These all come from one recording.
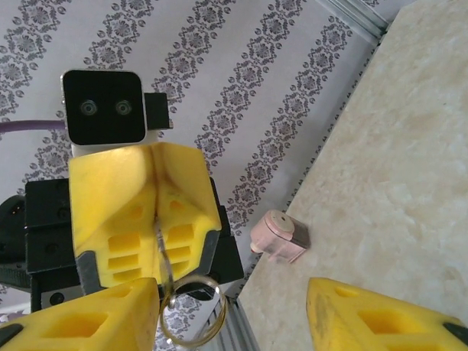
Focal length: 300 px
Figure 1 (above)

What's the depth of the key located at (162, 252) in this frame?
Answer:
~0.106 meters
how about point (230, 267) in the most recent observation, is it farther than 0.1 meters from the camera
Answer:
yes
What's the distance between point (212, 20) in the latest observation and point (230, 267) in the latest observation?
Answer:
~0.607 meters
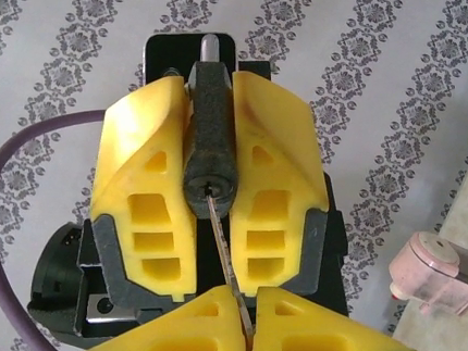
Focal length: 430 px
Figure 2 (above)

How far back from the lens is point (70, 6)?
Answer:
~0.654 meters
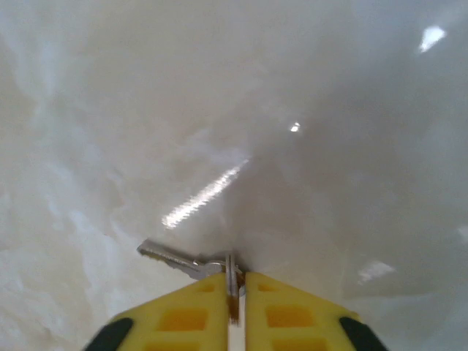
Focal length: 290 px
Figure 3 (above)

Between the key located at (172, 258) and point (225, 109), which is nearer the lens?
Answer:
point (225, 109)
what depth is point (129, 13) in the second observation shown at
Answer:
~0.657 meters
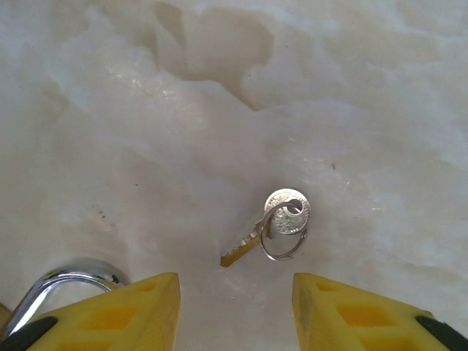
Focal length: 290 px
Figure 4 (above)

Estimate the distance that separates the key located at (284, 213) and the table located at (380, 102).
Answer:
~0.049 meters
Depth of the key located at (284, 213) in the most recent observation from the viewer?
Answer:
~0.104 meters
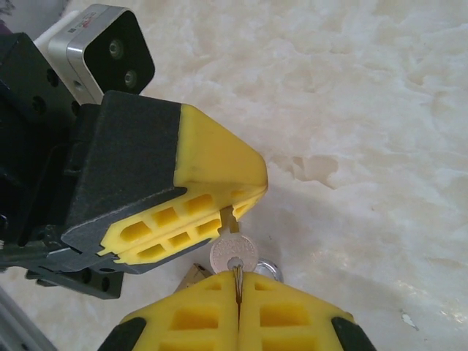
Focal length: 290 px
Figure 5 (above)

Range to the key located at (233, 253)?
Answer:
~0.100 meters
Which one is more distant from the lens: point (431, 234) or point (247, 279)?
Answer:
point (431, 234)
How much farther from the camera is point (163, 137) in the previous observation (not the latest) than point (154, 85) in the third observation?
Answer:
0.022 meters
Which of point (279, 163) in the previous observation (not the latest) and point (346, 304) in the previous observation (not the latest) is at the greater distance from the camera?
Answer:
point (279, 163) in the previous observation (not the latest)
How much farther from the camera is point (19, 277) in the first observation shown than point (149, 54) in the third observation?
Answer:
0.132 meters
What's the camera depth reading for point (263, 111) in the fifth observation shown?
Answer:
~0.286 meters
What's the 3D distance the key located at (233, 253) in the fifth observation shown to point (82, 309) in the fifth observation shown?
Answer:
~0.290 meters
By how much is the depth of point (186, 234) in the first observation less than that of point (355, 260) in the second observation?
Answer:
0.584 meters
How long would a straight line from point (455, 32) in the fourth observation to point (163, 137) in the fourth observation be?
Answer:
~0.100 meters
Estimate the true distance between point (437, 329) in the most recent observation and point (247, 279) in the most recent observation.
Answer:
~0.181 meters
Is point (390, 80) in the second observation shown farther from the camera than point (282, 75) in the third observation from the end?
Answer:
yes
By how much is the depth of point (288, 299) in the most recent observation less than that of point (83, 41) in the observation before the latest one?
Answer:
0.022 meters
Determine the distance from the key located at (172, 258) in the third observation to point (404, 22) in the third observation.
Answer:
~0.091 meters
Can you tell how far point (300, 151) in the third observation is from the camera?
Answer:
~0.072 meters
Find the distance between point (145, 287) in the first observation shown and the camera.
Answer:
~0.081 meters
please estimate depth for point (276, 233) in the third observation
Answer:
~0.083 meters
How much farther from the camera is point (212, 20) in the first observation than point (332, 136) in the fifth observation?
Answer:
0.383 meters
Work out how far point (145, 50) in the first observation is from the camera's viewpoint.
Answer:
~0.614 meters
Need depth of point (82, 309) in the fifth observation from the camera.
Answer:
~0.310 meters
